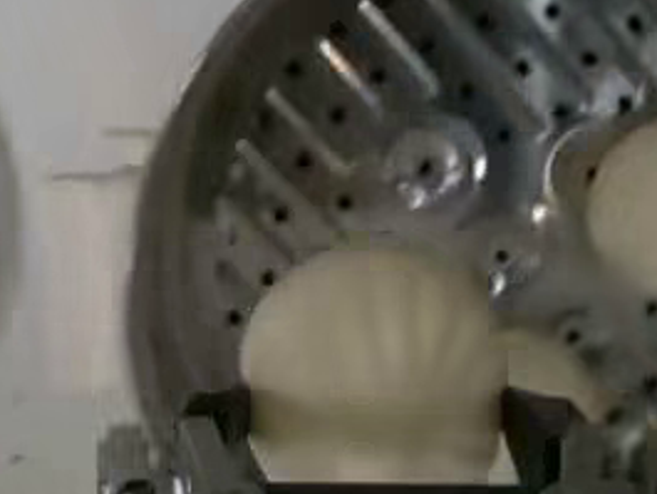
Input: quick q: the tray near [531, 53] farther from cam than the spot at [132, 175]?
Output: yes
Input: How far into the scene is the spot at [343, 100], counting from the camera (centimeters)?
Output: 33.2 cm
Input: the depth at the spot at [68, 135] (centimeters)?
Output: 47.5 cm
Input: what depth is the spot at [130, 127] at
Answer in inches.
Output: 18.7 in
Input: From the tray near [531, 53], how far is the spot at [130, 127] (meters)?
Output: 0.245 m
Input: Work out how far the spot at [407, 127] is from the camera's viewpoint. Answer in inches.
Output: 13.2 in
